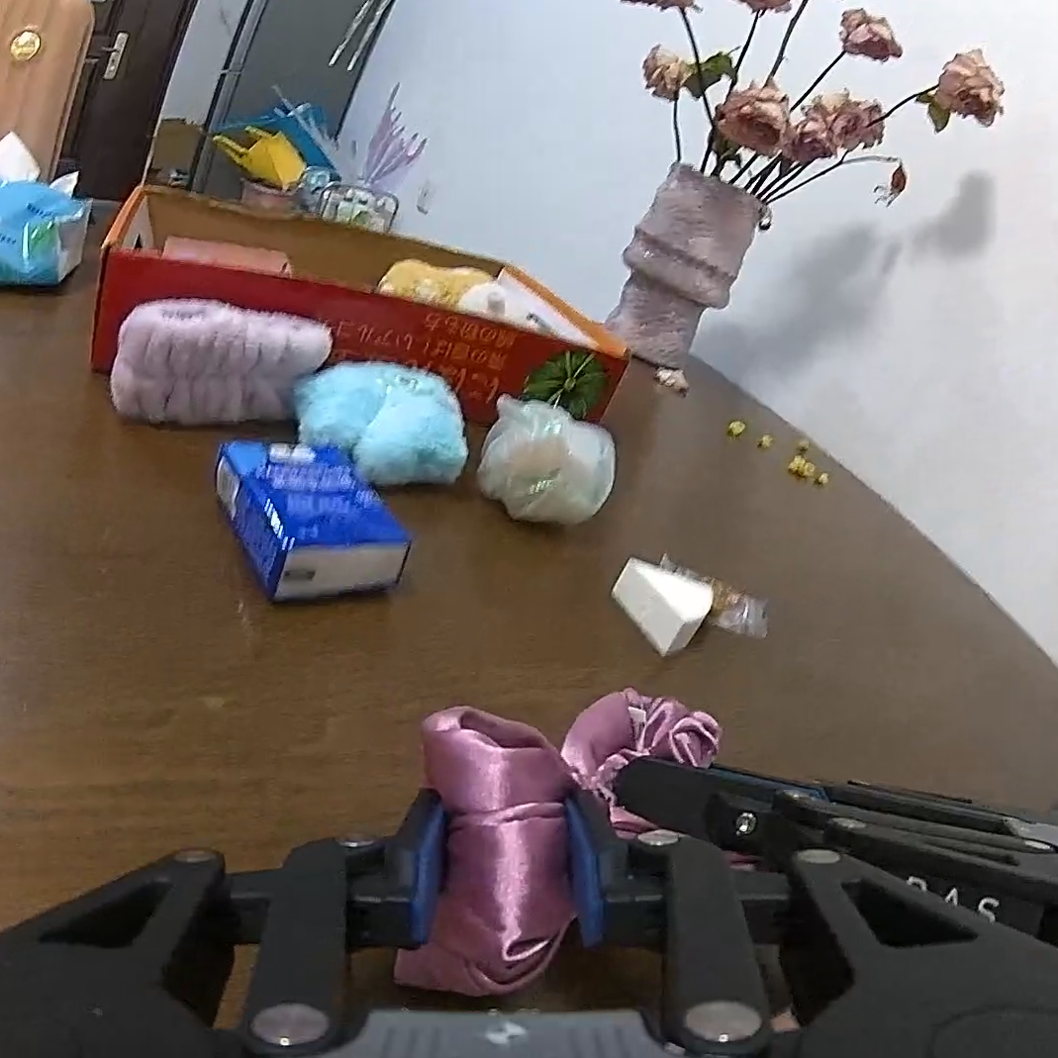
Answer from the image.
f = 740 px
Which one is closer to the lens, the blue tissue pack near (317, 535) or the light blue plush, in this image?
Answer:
The blue tissue pack.
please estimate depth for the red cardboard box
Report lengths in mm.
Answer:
About 429 mm.
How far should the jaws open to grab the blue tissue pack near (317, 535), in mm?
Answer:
About 60 mm.
